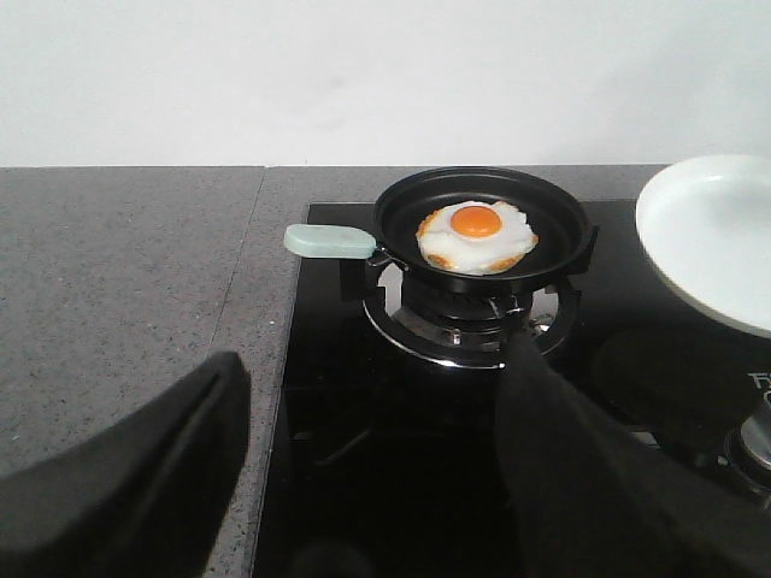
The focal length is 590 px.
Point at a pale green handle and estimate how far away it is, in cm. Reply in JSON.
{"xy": [325, 241], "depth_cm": 37.7}
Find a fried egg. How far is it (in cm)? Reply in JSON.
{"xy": [472, 237], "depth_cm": 45.2}
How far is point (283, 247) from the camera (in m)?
0.575
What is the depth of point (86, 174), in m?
0.695
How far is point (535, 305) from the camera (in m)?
0.483
